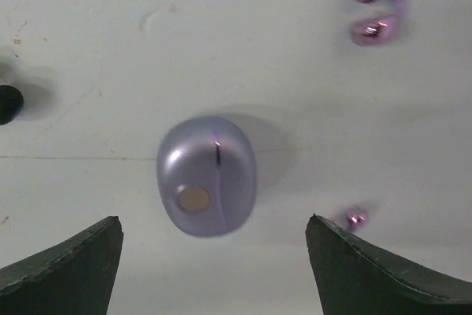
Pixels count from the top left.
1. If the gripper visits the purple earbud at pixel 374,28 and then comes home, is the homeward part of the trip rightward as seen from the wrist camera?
no
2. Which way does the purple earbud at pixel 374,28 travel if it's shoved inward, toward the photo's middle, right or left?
left
